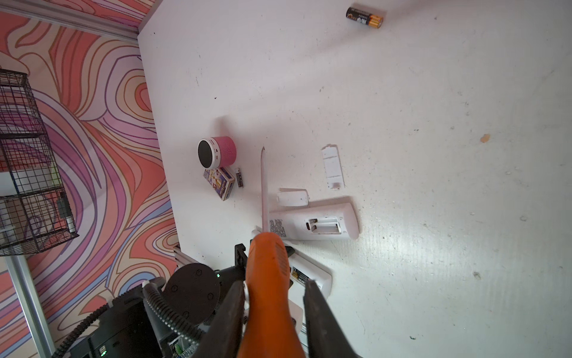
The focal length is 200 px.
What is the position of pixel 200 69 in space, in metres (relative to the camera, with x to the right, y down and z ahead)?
(-0.169, -0.233, 0.457)

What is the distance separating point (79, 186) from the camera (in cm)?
59.8

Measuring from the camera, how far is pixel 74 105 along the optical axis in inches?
23.01

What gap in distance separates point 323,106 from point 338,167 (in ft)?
0.282

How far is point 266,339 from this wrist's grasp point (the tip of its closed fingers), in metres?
0.032

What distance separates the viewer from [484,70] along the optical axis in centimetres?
18.3

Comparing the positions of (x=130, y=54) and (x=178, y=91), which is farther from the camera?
(x=130, y=54)

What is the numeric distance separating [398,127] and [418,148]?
3.1 cm

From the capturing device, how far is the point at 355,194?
282 millimetres

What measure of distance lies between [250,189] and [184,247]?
0.463m

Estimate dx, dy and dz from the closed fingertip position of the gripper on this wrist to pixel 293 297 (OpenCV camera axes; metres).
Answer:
(0.038, 0.172, 0.308)

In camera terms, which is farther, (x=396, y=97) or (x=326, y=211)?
(x=326, y=211)

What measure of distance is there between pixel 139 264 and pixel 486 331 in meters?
0.886

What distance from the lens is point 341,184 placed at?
0.292 metres

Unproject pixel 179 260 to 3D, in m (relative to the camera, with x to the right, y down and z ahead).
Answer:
(-0.370, 0.297, 0.778)

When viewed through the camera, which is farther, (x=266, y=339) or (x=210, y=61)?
(x=210, y=61)

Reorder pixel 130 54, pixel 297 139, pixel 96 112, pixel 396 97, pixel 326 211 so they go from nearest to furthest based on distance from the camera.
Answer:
pixel 396 97, pixel 326 211, pixel 297 139, pixel 96 112, pixel 130 54

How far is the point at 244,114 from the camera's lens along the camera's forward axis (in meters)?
0.395

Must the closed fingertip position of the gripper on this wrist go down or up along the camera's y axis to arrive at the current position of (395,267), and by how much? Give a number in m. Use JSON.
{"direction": "down", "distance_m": 0.060}

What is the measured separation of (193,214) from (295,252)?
38.5 centimetres

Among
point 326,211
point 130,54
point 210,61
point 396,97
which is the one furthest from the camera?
point 130,54

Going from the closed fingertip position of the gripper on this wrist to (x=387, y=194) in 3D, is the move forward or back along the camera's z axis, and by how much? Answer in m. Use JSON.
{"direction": "forward", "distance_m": 0.162}

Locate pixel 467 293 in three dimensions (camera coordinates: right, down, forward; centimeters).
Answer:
(21.5, 12.0, 22.3)

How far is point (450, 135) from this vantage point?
0.206 meters

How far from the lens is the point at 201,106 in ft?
1.591

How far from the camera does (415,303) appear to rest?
0.851 feet

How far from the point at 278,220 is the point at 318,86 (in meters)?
0.217
